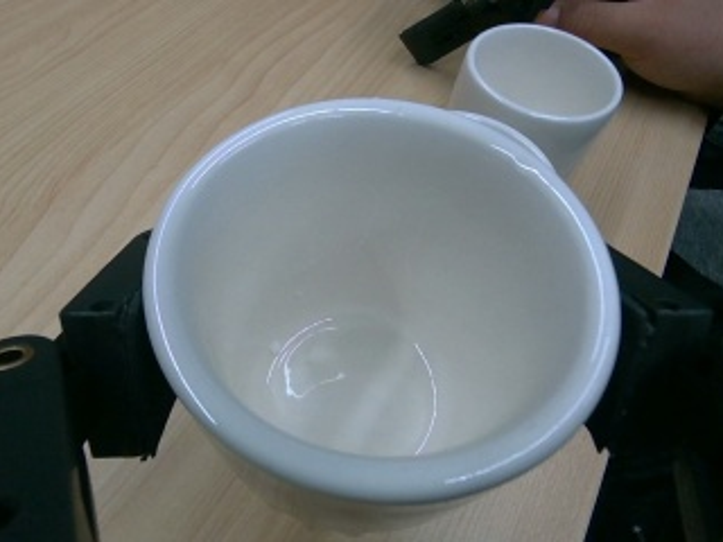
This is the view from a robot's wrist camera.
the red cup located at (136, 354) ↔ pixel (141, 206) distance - not in frame
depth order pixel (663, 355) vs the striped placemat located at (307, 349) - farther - not visible
white cup in view - yes
